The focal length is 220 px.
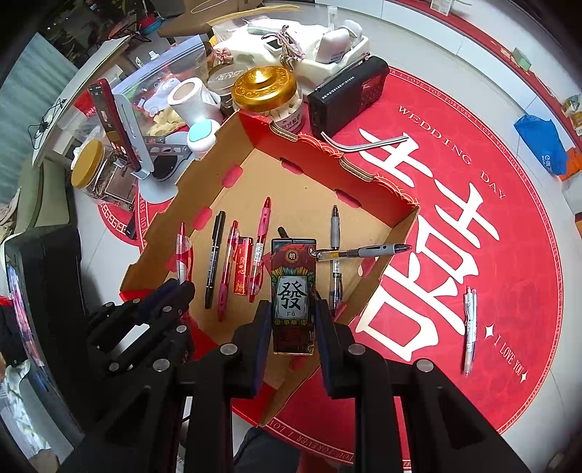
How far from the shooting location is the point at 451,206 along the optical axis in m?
0.27

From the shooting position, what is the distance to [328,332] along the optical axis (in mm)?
90

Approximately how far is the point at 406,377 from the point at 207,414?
0.221ft

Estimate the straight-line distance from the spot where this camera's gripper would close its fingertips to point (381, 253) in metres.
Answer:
0.12

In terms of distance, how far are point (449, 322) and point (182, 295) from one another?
0.33 meters

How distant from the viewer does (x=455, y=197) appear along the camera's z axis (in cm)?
27.4

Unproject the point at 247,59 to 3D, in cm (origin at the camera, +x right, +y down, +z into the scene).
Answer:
(-7.7, -31.7, 27.1)

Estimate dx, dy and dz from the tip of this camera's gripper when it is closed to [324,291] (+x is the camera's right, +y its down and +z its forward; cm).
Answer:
(3.8, 1.7, 14.8)

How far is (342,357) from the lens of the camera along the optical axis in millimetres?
76

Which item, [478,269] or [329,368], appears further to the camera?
[478,269]

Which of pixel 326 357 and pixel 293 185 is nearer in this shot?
pixel 326 357

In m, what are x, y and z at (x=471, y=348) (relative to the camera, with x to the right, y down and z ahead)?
(0.259, 0.146, 0.226)

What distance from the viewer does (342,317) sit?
0.795 feet

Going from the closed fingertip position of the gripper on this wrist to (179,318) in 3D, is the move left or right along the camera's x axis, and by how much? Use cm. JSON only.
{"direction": "left", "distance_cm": 8.3}

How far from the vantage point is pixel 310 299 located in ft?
0.38

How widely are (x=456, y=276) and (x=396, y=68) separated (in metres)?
0.42

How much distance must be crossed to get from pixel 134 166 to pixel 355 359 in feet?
1.17

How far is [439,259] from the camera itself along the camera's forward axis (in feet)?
0.87

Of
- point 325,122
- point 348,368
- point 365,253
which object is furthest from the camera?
point 325,122

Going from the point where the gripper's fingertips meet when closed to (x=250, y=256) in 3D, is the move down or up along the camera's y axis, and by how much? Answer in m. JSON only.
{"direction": "up", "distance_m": 0.027}

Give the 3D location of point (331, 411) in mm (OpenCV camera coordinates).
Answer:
(54, 232, 256)

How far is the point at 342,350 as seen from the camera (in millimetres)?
78

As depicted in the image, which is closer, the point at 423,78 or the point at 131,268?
the point at 131,268

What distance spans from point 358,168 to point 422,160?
0.16 metres

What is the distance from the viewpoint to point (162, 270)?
29.6 centimetres

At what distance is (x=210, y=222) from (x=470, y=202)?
408mm

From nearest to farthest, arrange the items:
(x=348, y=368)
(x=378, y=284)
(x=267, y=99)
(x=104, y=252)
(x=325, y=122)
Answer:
(x=348, y=368)
(x=378, y=284)
(x=267, y=99)
(x=325, y=122)
(x=104, y=252)
